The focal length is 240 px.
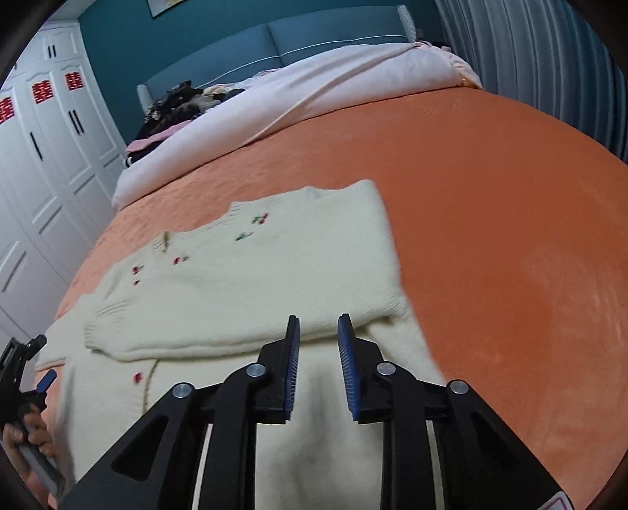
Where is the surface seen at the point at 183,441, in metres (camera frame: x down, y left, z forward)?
(0.050, 0.037, 0.048)

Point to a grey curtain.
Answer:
[549,51]

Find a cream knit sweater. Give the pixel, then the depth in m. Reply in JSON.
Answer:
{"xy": [251, 270], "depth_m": 0.236}

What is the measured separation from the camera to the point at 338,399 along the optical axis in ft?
0.44

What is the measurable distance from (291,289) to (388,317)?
0.08 metres

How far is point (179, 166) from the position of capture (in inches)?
26.44

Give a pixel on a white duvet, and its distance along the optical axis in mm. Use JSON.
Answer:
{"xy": [298, 94], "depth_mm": 659}

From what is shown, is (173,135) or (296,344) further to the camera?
(173,135)

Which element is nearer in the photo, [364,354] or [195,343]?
[364,354]

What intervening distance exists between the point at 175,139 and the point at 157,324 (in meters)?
0.70

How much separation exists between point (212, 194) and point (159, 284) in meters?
0.25

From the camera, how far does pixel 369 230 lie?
0.22m

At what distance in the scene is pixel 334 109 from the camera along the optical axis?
0.70m

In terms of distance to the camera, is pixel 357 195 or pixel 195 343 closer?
pixel 195 343

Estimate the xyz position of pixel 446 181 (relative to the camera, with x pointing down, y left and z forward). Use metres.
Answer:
(-0.111, -0.174, 0.277)

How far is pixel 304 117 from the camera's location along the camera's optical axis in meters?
0.70

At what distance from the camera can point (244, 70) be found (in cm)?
111.8

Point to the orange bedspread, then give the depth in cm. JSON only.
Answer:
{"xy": [490, 219], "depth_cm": 21.0}

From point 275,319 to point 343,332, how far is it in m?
0.08

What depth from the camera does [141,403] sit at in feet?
0.50

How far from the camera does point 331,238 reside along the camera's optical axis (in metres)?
0.23
